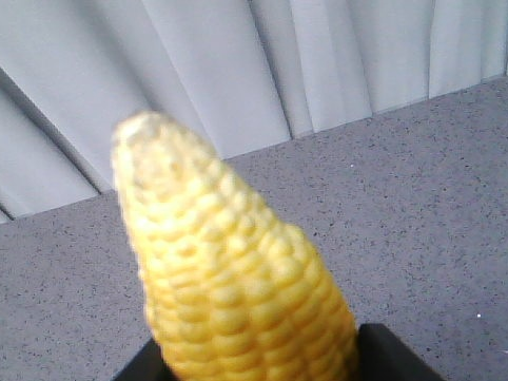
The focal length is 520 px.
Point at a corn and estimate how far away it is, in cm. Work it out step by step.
Pixel: (251, 321)
Opposite edges: (161, 349), (332, 277)
Size in pixels = √((332 - 161)² + (349 - 277)²) = 186 px
True size ≈ 3.6 cm
Distance = focal length · true size / size in pixels = 520 · 3.6 / 186 = 10.1 cm
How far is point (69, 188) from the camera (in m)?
0.634
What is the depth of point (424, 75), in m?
0.563
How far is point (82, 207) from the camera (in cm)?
64.6
